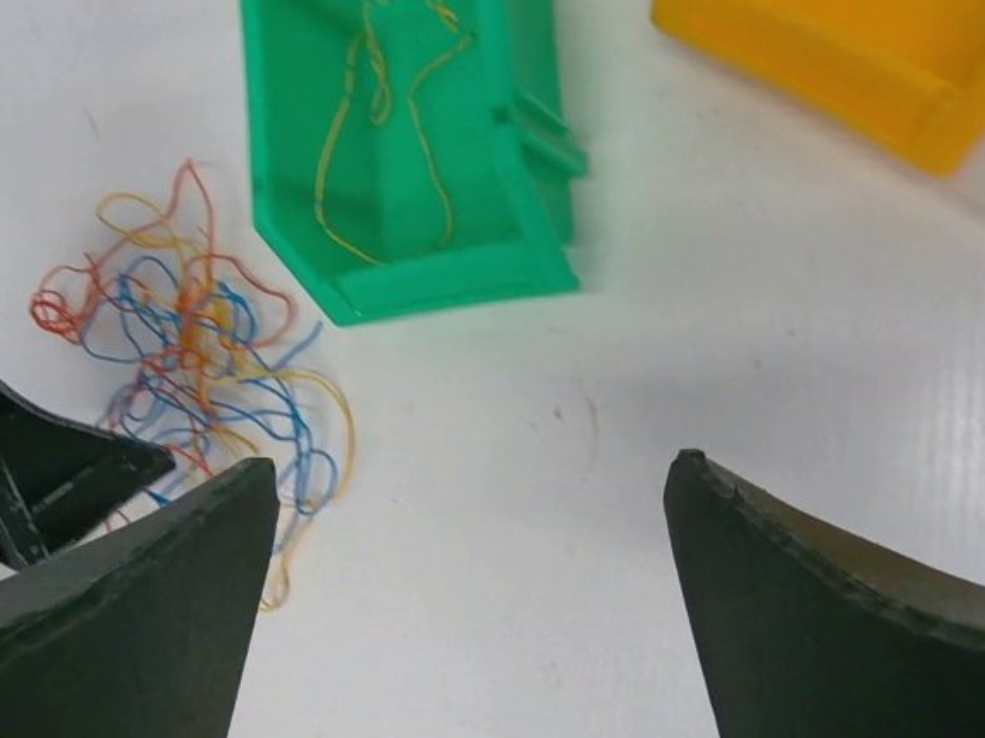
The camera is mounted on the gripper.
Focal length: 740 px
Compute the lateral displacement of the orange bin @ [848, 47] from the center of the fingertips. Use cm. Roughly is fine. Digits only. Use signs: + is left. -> -12
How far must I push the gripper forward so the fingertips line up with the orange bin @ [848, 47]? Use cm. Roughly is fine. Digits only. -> 14
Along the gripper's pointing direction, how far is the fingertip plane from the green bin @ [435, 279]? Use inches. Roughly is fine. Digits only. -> 6
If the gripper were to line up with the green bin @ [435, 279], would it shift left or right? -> left
